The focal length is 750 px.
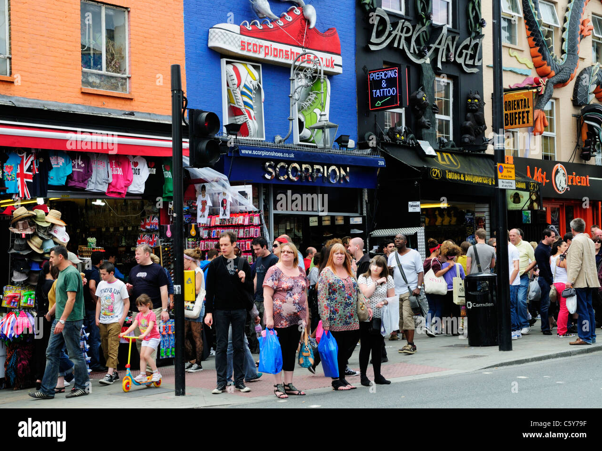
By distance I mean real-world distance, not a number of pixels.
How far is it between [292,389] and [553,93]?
60.8 feet

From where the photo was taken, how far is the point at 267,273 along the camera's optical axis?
29.6ft

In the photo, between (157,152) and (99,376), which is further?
(157,152)

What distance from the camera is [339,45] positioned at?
59.3ft

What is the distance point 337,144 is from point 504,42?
807 centimetres

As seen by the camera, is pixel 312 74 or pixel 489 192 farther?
pixel 489 192

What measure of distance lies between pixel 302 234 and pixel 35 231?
7.57 metres

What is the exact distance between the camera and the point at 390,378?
10217 millimetres

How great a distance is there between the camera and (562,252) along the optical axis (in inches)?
582

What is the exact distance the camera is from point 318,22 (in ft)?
58.1

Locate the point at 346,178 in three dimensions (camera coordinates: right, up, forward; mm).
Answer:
(1078, 1112, 17670)

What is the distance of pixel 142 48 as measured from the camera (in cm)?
1447

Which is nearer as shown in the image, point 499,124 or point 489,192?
point 499,124

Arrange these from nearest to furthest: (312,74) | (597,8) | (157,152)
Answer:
(157,152)
(312,74)
(597,8)

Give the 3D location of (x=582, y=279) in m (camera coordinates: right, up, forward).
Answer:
(4.69, -0.91, 12.41)

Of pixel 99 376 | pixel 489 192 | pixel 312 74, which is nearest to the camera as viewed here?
pixel 99 376

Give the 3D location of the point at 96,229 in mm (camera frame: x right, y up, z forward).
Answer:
(-3894, -81, 14194)

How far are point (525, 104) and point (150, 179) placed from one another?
708cm

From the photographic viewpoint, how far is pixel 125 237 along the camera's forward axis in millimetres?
14498

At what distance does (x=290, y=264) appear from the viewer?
29.9ft

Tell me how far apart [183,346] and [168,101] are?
712cm

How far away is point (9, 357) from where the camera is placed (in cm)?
1047
